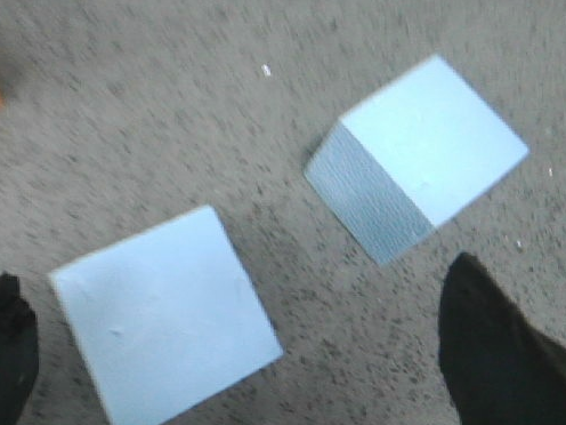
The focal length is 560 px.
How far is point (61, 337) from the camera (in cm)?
23.2
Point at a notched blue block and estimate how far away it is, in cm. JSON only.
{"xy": [423, 146], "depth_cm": 22.6}
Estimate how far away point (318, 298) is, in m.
0.258
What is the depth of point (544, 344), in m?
0.076
